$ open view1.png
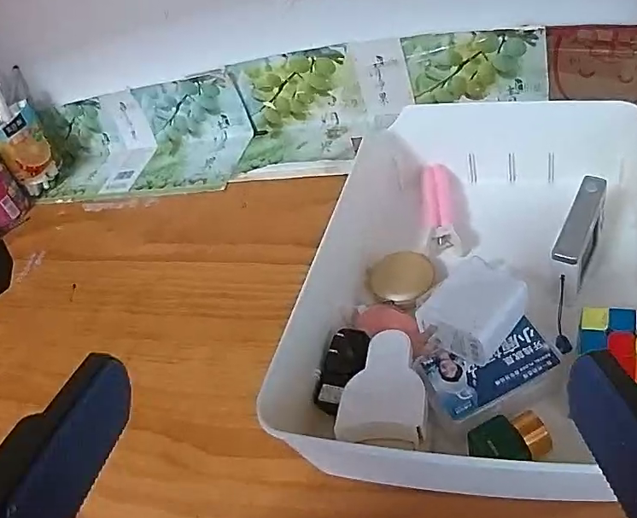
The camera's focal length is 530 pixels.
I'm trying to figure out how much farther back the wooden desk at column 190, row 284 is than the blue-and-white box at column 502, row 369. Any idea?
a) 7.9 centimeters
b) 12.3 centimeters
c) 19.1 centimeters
c)
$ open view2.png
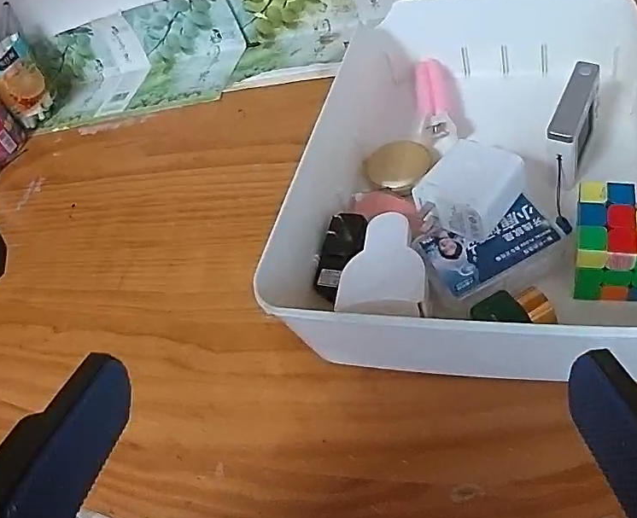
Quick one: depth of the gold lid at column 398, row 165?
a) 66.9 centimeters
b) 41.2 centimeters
b)
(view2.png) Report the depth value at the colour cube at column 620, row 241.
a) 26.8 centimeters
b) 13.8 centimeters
a)
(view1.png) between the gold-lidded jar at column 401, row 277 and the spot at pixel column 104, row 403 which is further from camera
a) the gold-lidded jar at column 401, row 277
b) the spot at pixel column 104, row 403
a)
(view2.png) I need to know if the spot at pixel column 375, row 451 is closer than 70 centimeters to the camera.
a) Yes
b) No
a)
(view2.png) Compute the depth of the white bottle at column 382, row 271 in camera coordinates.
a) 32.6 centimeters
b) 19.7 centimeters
a)
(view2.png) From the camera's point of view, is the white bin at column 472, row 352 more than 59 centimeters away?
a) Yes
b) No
b)
